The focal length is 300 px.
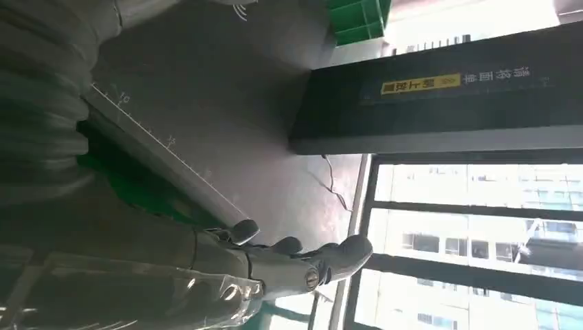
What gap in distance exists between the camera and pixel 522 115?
0.287 m

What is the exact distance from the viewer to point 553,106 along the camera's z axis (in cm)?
27.8

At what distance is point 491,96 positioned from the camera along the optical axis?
1.024ft

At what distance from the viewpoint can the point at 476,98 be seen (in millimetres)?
319

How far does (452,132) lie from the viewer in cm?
31.1

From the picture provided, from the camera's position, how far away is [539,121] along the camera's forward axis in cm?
27.8

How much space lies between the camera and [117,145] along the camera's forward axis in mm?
202

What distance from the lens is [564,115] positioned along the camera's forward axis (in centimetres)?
27.1

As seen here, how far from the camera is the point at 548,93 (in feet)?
0.944

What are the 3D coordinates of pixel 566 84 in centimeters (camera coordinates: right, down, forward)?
(26.5, -7.9, 28.4)
